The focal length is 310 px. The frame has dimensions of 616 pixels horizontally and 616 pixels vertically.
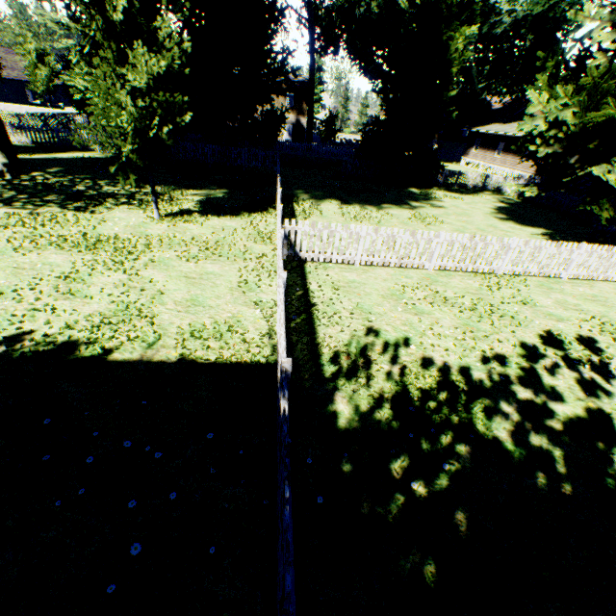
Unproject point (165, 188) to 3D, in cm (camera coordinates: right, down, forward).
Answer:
(-771, -646, 1661)

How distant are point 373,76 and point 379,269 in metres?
38.9

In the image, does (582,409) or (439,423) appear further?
(582,409)

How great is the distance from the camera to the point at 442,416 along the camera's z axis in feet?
16.6

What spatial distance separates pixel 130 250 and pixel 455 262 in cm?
1001

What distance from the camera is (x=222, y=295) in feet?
24.6

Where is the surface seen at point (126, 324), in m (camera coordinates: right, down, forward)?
(-3.63, 0.34, 6.16)

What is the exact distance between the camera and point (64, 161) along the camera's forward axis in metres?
18.3

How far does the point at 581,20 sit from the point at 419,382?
50.3 feet

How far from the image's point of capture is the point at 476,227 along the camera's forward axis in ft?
51.2

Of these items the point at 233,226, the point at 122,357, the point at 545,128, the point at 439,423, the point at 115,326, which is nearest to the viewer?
the point at 439,423

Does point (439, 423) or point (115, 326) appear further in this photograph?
point (115, 326)

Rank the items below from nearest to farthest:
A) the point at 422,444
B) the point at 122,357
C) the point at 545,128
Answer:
the point at 422,444, the point at 122,357, the point at 545,128

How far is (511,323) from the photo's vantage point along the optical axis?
7.84 meters

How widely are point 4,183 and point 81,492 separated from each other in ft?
53.6

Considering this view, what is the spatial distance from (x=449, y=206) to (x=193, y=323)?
18.3 metres

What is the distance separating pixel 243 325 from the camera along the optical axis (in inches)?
258

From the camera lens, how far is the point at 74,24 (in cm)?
812

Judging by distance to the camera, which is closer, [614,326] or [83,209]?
[614,326]

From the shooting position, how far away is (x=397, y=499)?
3859 millimetres

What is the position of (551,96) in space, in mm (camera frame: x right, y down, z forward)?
(10305, -8923, 13008)

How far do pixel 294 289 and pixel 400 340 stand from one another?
303 cm

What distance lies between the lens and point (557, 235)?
52.7 feet
